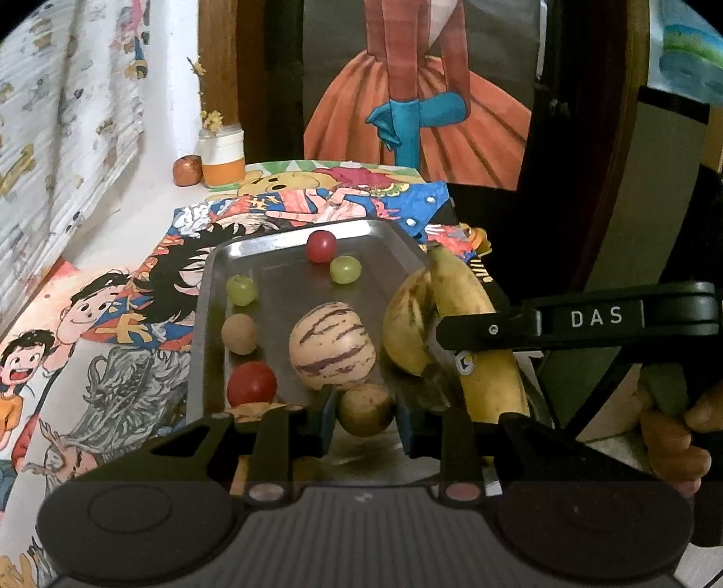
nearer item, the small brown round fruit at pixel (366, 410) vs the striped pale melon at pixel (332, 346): The small brown round fruit.
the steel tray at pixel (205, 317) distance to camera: 9.2in.
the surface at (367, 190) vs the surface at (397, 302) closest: The surface at (397, 302).
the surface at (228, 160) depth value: 19.5in.
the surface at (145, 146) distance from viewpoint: 17.4in.
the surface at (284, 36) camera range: 22.8in.
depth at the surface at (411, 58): 24.6in.
